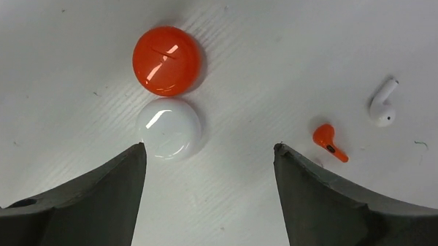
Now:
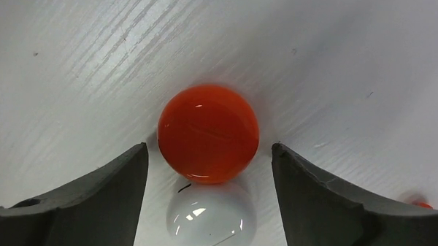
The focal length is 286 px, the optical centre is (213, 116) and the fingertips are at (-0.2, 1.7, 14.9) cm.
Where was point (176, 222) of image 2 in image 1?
[141, 121]
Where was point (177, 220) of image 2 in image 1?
[142, 120]
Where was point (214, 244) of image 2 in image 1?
[166, 142]
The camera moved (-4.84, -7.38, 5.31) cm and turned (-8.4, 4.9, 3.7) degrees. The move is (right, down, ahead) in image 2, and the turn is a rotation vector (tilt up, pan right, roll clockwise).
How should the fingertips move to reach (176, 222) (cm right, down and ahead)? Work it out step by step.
In image 1: (141, 121)
Lens distortion: small
Without the rotation = (141, 121) rotated by (8.4, -4.9, -3.7) degrees = (113, 84)
Shift in y = 84 - 222 = -138 px
Pixels from centre = 84 - 116 = -32 px
Depth = (focal length * move down - pixels from centre * move ahead) / shift = (286 * (-7.38) - (-32) * 5.31) / (-138) = (-2110.68 - (-169.92)) / (-138) = -1940.76 / (-138) = 14.1 cm
Right of the camera = (x - centre x) * depth / focal length = (176 - 213) * 14.1 / 286 = -1.8 cm
Down from the camera = (y - centre y) * depth / focal length = (222 - 116) * 14.1 / 286 = 5.2 cm
From the fingertips = (right, down, depth) - fingertips = (-1.8, 5.2, 14.1) - (-0.2, 1.7, 14.9) = (-1.6, 3.5, -0.8) cm
Is that point where the fingertips would close? maybe
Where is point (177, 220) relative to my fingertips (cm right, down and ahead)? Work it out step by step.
In image 1: (142, 120)
Lens distortion: small
Without the rotation = (142, 120) rotated by (8.4, -4.9, -3.7) degrees = (114, 83)
Shift in y = 83 - 220 = -137 px
Pixels from centre = 83 - 116 = -33 px
Depth = (focal length * move down - pixels from centre * move ahead) / shift = (286 * (-7.38) - (-33) * 5.31) / (-137) = (-2110.68 - (-175.23)) / (-137) = -1935.45 / (-137) = 14.1 cm
Right of the camera = (x - centre x) * depth / focal length = (177 - 213) * 14.1 / 286 = -1.8 cm
Down from the camera = (y - centre y) * depth / focal length = (220 - 116) * 14.1 / 286 = 5.1 cm
From the fingertips = (right, down, depth) - fingertips = (-1.8, 5.1, 14.1) - (-0.2, 1.7, 14.9) = (-1.6, 3.4, -0.8) cm
Is that point where the fingertips would close? maybe
